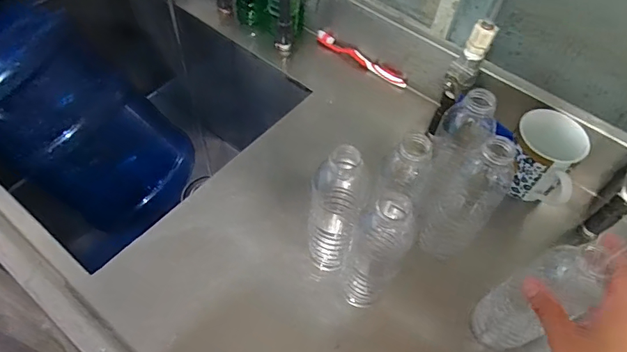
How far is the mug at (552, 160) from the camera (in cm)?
59.4
